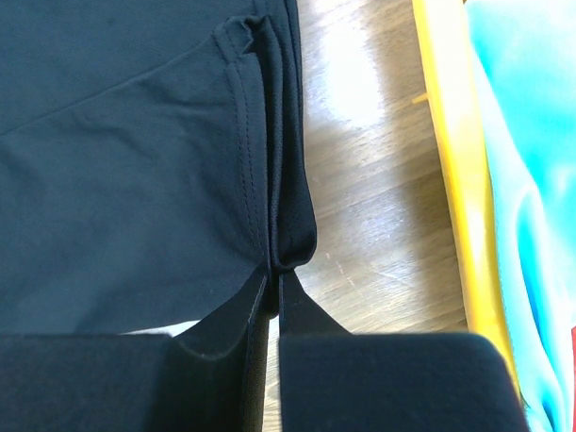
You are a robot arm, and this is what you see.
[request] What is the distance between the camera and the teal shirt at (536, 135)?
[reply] Approximately 13.0 centimetres.
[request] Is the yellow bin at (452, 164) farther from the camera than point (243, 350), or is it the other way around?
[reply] The yellow bin at (452, 164) is further away.
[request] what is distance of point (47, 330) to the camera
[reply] The camera is 22.4 centimetres from point (47, 330).
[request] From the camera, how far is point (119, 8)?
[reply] 17.9 centimetres, roughly.
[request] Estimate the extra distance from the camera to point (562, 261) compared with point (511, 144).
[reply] Estimated 2.9 centimetres.
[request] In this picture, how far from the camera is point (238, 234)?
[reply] I'd estimate 19.4 centimetres.
